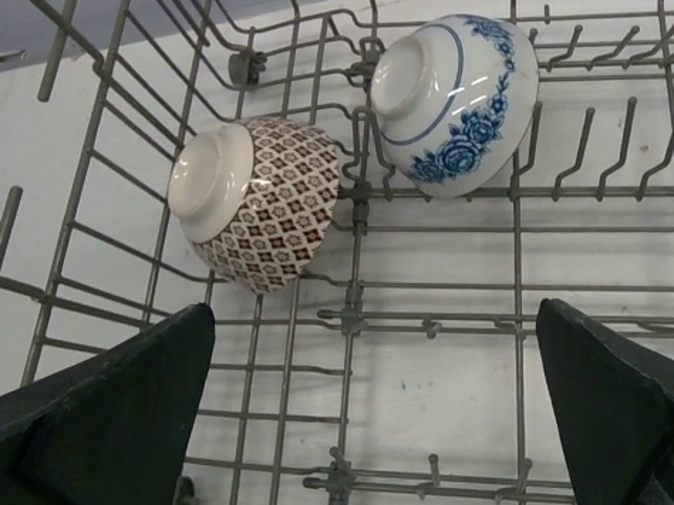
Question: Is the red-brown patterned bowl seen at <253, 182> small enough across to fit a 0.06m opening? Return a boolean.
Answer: False

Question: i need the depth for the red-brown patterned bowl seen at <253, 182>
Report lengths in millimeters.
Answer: I'd estimate 297mm.

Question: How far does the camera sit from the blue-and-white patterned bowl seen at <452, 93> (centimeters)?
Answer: Around 30.1cm.

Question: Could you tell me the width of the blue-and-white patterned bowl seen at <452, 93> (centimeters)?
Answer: Close to 9.2cm.

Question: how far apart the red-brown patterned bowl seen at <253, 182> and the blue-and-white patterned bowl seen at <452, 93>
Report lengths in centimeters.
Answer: They're about 11.8cm apart.

